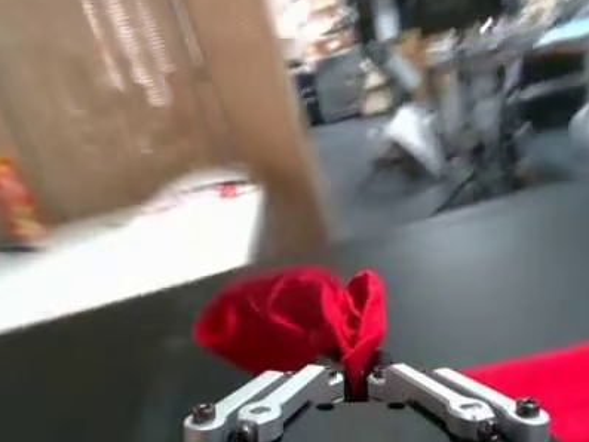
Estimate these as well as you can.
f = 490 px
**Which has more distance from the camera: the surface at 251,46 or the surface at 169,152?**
The surface at 169,152

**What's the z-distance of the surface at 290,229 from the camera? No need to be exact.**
120 centimeters

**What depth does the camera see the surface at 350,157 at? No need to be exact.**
436 centimeters

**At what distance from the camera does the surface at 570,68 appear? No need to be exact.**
353 centimeters

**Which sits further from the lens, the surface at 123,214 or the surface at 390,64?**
The surface at 390,64

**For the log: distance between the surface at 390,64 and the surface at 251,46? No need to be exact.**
286 centimeters

